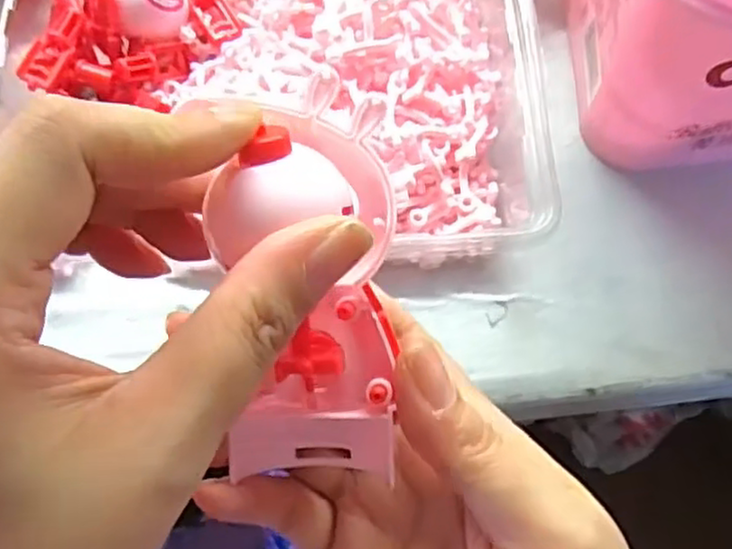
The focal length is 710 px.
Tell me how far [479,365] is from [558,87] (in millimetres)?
144

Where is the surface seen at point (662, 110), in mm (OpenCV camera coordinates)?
(110, -61, 284)

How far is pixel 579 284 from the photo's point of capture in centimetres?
30.0

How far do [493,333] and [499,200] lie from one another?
0.06 meters

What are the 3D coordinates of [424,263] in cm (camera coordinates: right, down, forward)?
(2.3, -0.4, 29.0)

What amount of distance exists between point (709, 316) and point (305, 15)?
0.21 m

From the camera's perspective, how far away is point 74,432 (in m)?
0.12

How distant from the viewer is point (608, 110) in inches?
11.75

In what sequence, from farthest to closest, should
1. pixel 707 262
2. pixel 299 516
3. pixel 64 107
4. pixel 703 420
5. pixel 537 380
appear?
pixel 703 420 > pixel 707 262 > pixel 537 380 > pixel 299 516 > pixel 64 107

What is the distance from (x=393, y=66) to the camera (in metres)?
0.30

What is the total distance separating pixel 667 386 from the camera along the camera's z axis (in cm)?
28.3

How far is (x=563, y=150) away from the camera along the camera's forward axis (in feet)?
1.08

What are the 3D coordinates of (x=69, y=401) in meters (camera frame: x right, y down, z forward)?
(-0.055, 0.024, 0.124)

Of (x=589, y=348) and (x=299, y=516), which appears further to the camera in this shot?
(x=589, y=348)

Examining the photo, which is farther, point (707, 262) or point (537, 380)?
point (707, 262)

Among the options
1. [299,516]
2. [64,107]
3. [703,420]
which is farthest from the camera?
[703,420]

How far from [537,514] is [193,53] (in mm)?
255

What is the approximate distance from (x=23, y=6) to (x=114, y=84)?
0.267 ft

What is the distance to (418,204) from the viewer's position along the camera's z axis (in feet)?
0.96

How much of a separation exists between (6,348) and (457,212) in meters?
0.21

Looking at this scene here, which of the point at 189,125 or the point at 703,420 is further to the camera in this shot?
the point at 703,420

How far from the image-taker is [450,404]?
0.560ft

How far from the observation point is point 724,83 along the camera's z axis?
0.26 meters
